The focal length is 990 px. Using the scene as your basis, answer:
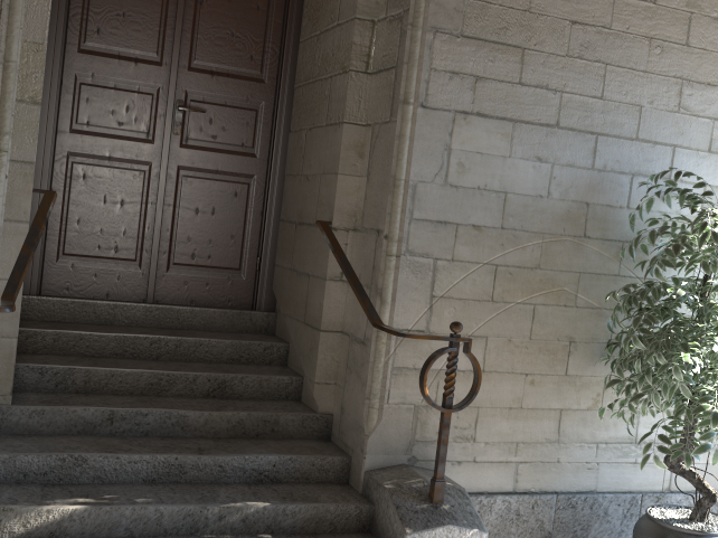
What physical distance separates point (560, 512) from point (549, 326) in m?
0.74

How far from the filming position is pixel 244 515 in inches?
131

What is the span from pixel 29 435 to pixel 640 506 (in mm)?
2366

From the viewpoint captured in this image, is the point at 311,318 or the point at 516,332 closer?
the point at 516,332

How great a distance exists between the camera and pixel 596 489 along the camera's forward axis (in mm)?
3928

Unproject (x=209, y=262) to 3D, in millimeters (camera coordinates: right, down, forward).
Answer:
(-672, -31, 4536)

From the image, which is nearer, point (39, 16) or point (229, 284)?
point (39, 16)

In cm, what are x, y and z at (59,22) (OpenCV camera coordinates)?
(-124, -102, 421)

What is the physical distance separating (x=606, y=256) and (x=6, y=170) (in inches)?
86.4

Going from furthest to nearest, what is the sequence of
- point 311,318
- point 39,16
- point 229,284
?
point 229,284 > point 311,318 > point 39,16

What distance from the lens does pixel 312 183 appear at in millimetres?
4160

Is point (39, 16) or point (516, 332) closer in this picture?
point (39, 16)

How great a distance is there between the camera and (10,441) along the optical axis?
11.3ft

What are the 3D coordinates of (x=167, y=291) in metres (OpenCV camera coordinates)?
(-0.85, 0.10, 4.48)

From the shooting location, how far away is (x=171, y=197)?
4448 millimetres

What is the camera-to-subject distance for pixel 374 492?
3.48 metres

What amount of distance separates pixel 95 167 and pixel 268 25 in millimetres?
1004

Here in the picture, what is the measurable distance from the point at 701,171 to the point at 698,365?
2.87 feet

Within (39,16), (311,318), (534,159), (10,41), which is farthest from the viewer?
(311,318)

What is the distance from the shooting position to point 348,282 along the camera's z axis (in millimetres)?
3610

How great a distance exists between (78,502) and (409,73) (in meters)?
1.81

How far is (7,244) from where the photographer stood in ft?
11.4

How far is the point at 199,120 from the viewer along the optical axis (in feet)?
14.6
